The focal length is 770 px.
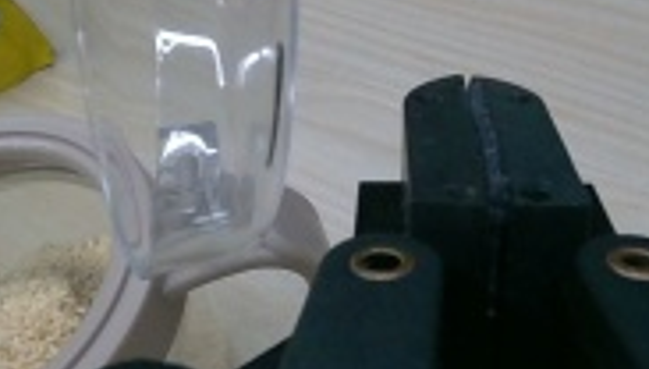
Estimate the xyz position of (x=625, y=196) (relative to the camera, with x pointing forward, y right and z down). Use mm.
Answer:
(240, 97, 4)

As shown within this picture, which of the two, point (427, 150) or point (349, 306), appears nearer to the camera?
point (349, 306)

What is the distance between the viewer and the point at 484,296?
83 mm

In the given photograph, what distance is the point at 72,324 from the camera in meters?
0.17

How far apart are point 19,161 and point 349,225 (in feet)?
0.36

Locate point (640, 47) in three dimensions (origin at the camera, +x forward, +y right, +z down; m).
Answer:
(0.279, 0.120, -0.052)

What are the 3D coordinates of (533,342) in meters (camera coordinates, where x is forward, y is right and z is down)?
(0.082, 0.022, 0.017)

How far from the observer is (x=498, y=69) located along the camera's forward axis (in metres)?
0.28

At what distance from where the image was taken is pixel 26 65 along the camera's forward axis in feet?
1.05

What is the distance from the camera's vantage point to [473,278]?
0.08m

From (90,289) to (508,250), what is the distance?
4.87 inches

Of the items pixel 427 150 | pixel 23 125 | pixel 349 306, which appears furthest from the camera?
pixel 23 125

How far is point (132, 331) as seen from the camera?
0.13 metres

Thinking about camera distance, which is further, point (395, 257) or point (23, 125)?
point (23, 125)

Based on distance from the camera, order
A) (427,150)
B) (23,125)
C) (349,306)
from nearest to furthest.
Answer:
(349,306) → (427,150) → (23,125)

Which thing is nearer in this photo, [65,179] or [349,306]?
[349,306]

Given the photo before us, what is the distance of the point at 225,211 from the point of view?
0.14 metres

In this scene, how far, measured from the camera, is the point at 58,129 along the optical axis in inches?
6.48

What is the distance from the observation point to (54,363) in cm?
13.1
